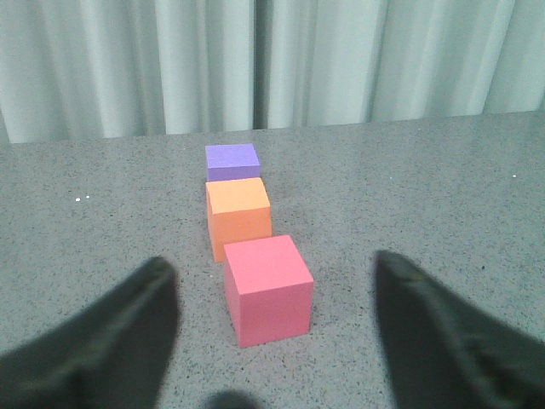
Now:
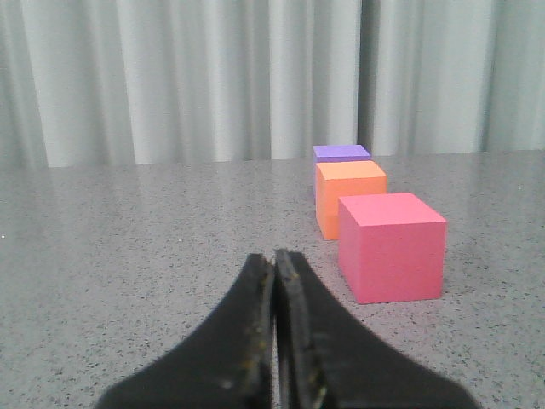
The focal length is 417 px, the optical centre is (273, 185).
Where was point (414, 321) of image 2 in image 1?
[285, 364]
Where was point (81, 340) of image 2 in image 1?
out of view
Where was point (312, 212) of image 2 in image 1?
[204, 221]
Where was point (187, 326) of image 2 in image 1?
hidden
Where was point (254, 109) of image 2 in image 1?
[143, 79]
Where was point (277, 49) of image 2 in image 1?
[163, 20]
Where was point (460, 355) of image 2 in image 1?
[317, 401]
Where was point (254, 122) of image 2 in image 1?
[144, 93]
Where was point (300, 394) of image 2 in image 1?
out of view
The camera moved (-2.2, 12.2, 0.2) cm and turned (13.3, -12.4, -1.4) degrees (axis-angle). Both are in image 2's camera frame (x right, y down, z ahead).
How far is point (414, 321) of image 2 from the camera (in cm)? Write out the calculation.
In image 1: (285, 364)
Lens distortion: small
Corrected for the turn = (285, 364) rotated by (-13.3, 12.4, 1.4) degrees = (380, 504)
Shift in y = 504 - 321 = 183 px
Pixels from centre = 504 - 185 = 319 px
Depth = (focal length × move down - pixels from centre × move ahead) / shift = (417 × 12.2 - 319 × 0.2) / 183 = (5087.4 - 63.8) / 183 = 5023.6 / 183 = 27.5 cm
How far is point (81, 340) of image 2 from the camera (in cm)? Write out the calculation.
In image 1: out of view, so can't triangulate
Estimated depth ≈ 26.9 cm
